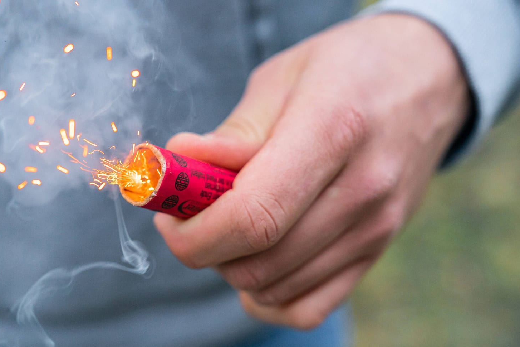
1. What distance separates the red paper wrapper from the camera?
0.188 m
2. Do you know how wide the red paper wrapper is?
0.020 m
